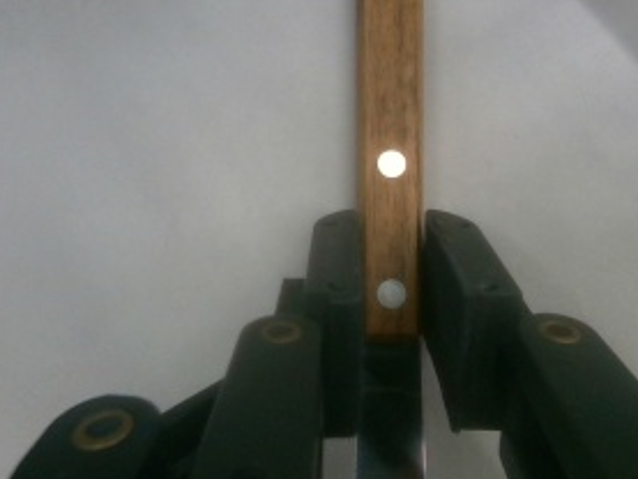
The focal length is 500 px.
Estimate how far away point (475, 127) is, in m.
0.12
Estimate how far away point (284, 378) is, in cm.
5.9
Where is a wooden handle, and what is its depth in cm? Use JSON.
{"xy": [397, 236], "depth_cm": 8.7}
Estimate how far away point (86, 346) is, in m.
0.11
